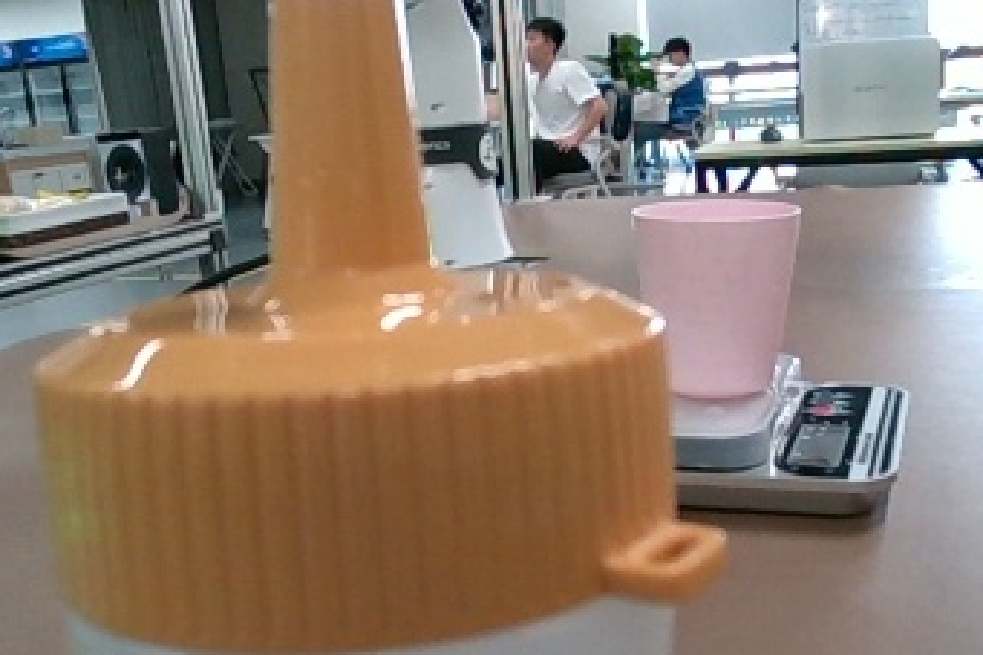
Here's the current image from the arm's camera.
### Planning a pinch grasp: is the pink cup narrower than the 9 cm finger gap? (Y/N)
Y

### Can you see whether the pink cup or the translucent whitish plastic squeeze bottle is farther from the camera?
The pink cup

